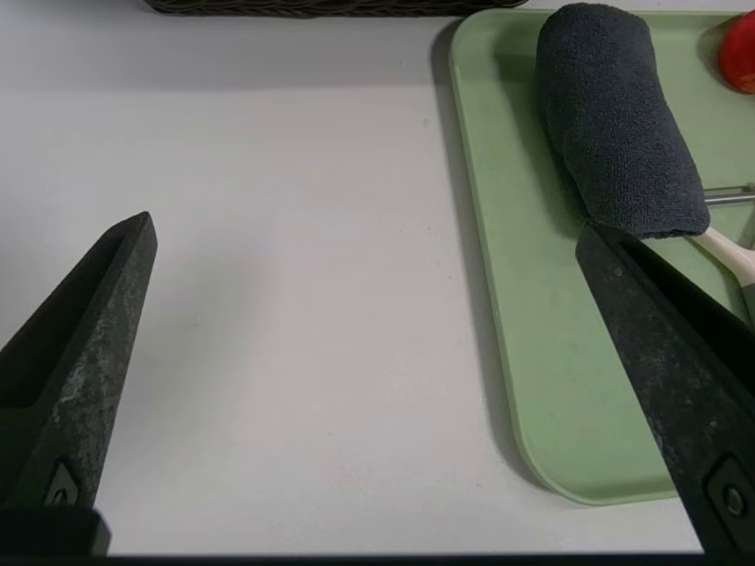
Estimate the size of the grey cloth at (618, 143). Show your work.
Actual size: about 12.9 cm
Edges: (571, 5), (651, 237)
Size in the image = sqrt((651 - 571)^2 + (237 - 5)^2) = 245 px
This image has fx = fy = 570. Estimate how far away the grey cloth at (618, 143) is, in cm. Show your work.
Depth = focal length * actual size / size in the image = 570 * 12.9 / 245 = 30.0 cm
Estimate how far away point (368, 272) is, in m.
0.29
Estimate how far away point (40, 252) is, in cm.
27.2
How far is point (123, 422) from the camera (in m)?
0.25
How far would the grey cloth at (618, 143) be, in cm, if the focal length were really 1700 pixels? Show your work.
Depth = focal length * actual size / size in the image = 1700 * 12.9 / 245 = 89.5 cm
